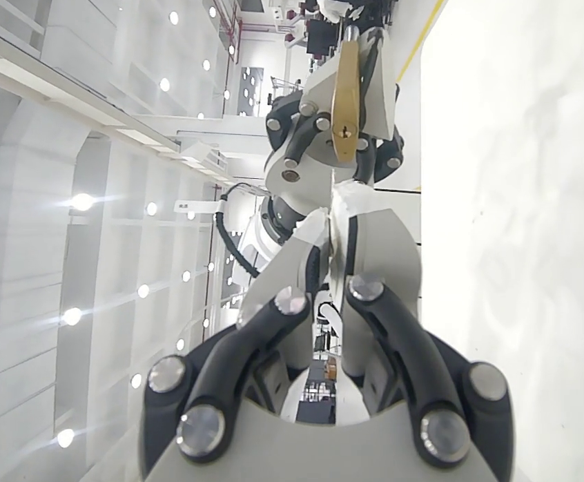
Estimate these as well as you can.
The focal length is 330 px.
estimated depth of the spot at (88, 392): 13 ft
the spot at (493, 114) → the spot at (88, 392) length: 15 ft
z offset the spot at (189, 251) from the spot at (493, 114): 18 ft
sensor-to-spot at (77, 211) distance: 12 ft
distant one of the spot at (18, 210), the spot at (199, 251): the spot at (199, 251)
